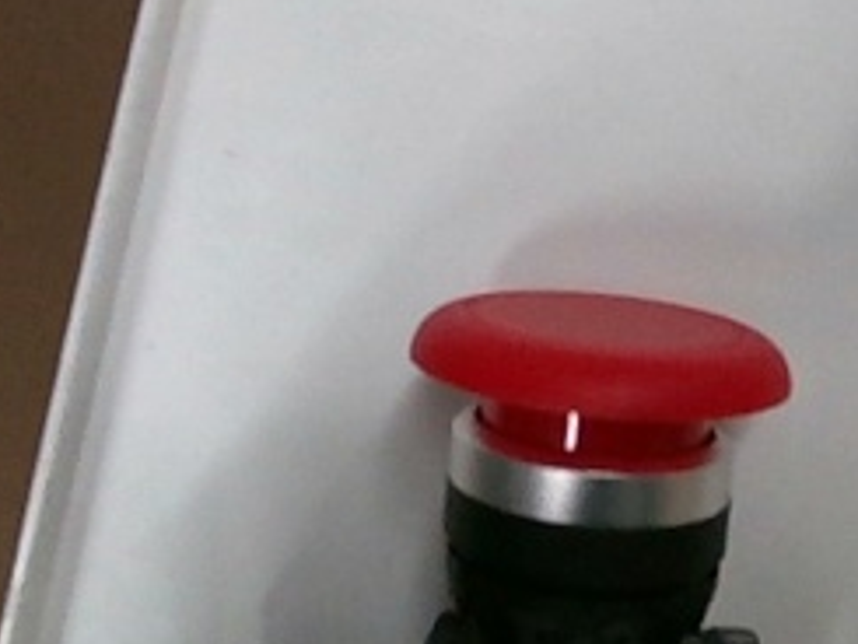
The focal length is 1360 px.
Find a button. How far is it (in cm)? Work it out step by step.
Pixel: (597, 358)
Endpoints: (427, 373), (787, 391)
Apparent span = √((787 − 427)² + (391 − 373)²) = 360 px
Real span ≈ 3.6 cm
Distance from the camera = focal length × real span ÷ apparent span = 1360 × 3.6 ÷ 360 = 13.6 cm
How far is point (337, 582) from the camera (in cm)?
16.3
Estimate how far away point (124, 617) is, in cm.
16.3
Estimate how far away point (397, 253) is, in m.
0.16
